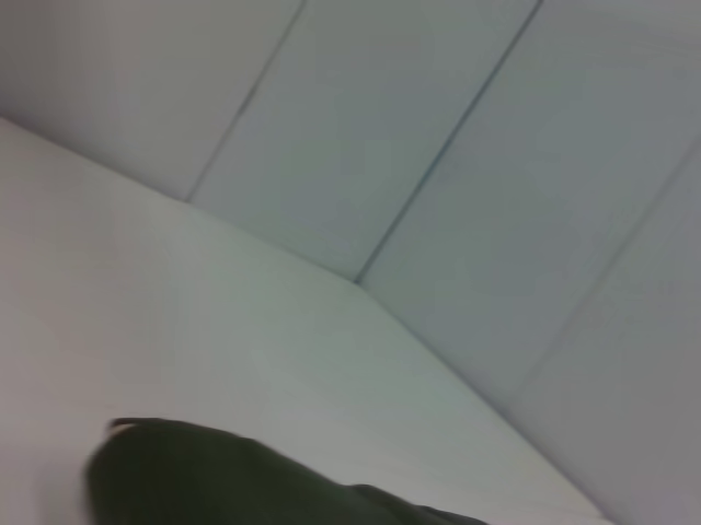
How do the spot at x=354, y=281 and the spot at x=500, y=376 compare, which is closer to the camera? The spot at x=500, y=376.
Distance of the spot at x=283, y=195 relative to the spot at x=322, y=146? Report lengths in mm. 102 millimeters.
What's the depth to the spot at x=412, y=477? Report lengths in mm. 555 millimeters.
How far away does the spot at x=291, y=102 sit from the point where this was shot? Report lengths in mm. 1012 millimeters.
